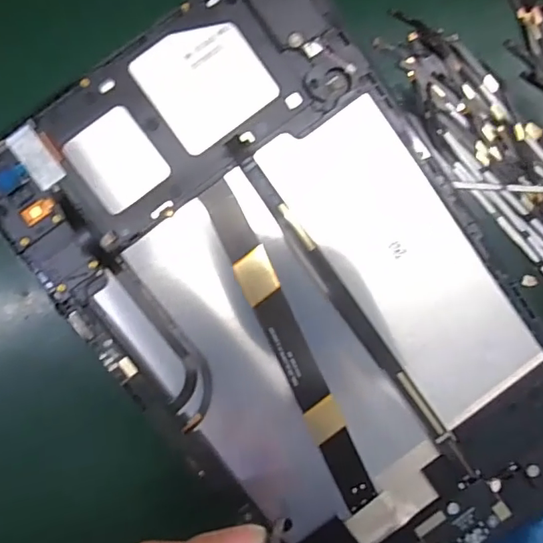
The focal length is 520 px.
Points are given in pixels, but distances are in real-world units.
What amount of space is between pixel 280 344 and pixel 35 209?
4.11 inches

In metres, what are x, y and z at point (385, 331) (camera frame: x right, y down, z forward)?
(0.088, 0.047, 0.403)

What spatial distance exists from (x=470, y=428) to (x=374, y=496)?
4.8 cm

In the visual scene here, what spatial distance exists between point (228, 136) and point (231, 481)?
13.5 centimetres

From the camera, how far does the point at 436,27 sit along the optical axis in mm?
277

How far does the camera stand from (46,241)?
0.192m

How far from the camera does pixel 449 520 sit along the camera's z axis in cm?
20.9

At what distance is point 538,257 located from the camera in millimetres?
280

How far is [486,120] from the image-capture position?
0.275 m

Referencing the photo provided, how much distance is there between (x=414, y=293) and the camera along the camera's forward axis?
39.0 cm

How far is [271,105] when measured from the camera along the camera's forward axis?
199 millimetres

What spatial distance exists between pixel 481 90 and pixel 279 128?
0.139 metres

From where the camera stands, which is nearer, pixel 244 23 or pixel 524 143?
pixel 244 23

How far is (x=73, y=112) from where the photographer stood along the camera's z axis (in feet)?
0.628

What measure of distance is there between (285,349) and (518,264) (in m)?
0.155

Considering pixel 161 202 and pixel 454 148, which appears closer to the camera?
pixel 161 202

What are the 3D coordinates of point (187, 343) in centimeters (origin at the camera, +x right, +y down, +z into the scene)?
(-3.3, 2.8, 20.0)

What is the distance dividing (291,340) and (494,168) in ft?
0.514

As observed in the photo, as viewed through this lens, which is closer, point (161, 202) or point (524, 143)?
point (161, 202)

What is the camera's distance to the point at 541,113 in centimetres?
27.9

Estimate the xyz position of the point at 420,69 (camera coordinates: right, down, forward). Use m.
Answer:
(0.077, -0.105, 0.273)
